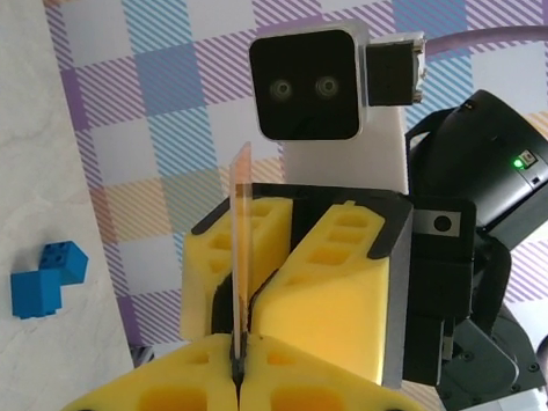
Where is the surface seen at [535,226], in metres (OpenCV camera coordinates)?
(0.136, 0.011, 0.248)

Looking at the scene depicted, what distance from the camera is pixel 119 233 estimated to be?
2.228 feet

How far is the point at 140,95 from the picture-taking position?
63.0 cm

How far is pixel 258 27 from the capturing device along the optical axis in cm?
60.5

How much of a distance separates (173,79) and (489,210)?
0.496 m

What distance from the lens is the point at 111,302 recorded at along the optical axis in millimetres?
603

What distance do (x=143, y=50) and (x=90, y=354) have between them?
0.406 meters

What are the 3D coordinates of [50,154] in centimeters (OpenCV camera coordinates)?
(-25.7, -5.9, 50.1)

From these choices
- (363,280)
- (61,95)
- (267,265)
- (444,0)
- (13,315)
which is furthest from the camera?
(444,0)

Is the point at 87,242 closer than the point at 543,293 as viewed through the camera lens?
Yes

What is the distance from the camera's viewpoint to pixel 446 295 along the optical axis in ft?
0.551

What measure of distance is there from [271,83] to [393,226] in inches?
2.99

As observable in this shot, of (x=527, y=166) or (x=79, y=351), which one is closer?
(x=527, y=166)

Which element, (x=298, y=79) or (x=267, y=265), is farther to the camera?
(x=298, y=79)

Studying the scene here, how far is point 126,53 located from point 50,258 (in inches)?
12.45

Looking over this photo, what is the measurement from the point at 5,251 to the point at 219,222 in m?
0.345

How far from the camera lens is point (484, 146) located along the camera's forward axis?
0.226 m

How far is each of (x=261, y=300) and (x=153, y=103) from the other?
57.8cm

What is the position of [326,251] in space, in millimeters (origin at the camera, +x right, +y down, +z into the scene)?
(14, 12, 125)

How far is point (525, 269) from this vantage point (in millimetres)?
672

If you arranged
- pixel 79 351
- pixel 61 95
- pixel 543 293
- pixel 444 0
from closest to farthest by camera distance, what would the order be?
1. pixel 79 351
2. pixel 61 95
3. pixel 444 0
4. pixel 543 293

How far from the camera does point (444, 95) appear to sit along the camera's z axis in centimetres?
61.3

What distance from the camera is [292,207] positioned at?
0.531 feet
